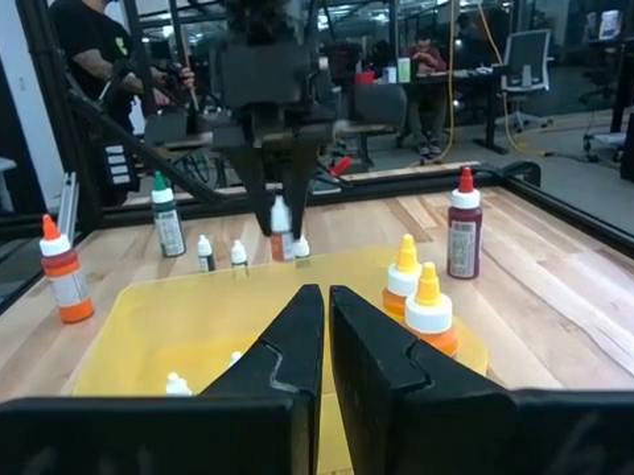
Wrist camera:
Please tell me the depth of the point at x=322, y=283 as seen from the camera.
Roughly 414 millimetres.
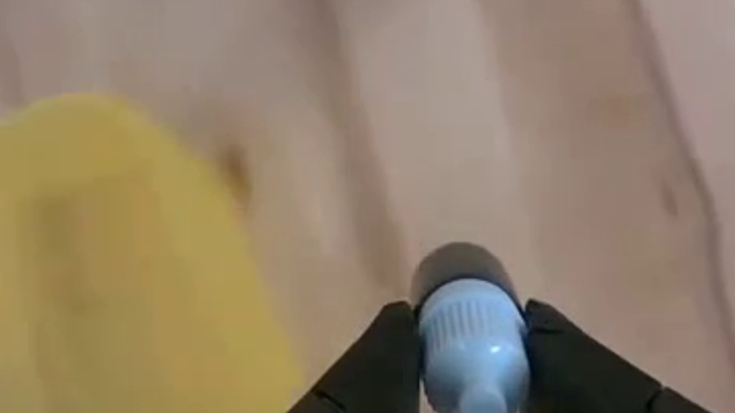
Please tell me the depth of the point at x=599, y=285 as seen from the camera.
Roughly 213 millimetres.
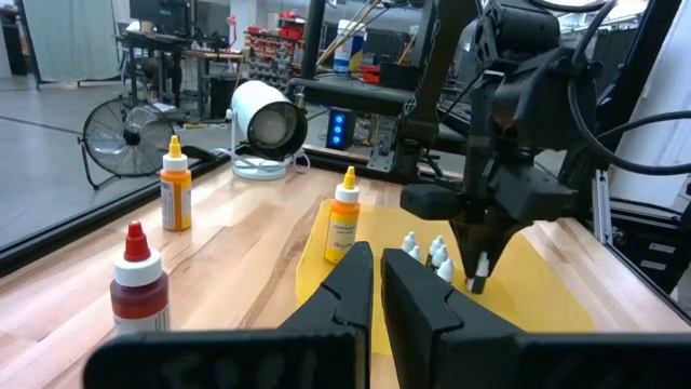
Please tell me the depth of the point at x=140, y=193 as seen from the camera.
Roughly 523 millimetres.
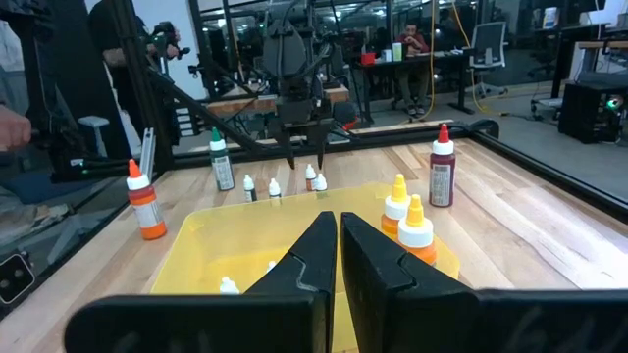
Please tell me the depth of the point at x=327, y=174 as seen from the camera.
Roughly 637 millimetres.
